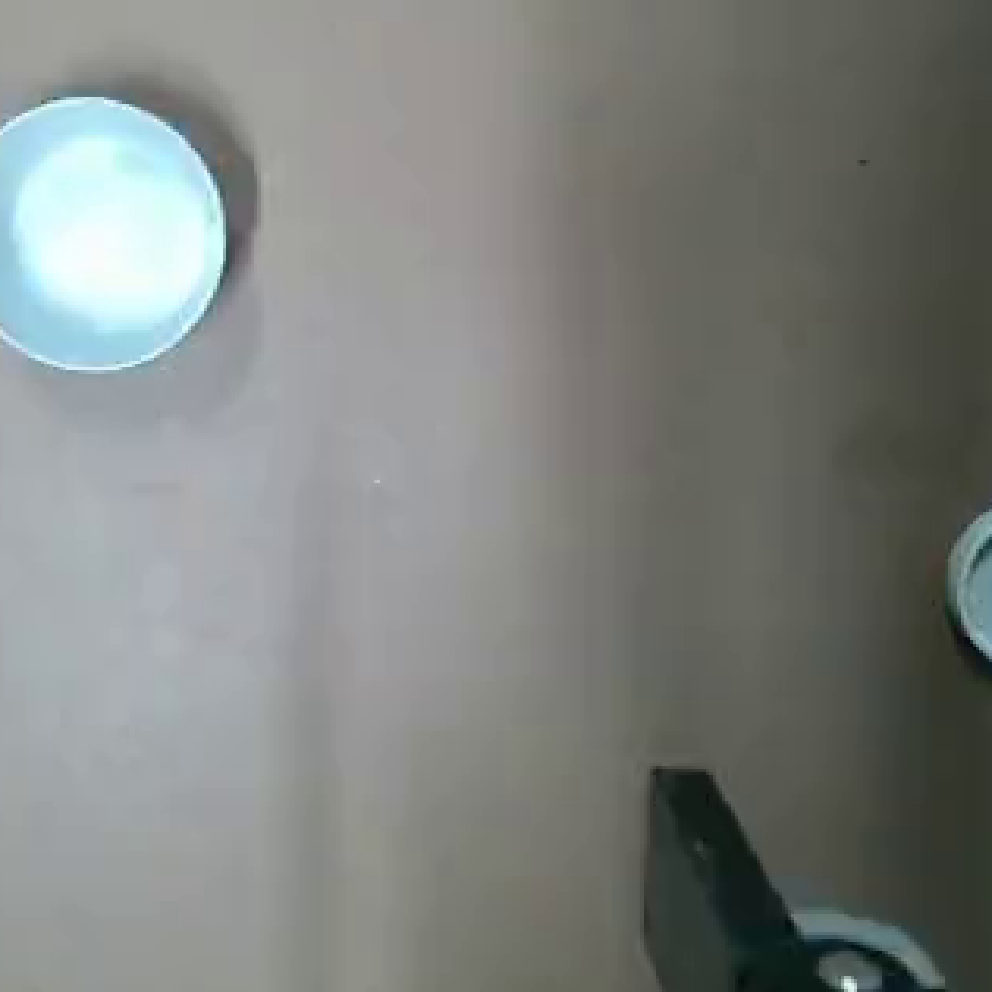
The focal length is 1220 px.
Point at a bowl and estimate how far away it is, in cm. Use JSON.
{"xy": [86, 233], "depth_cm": 57.1}
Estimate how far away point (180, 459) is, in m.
0.592
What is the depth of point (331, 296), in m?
0.579
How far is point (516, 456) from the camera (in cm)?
58.7
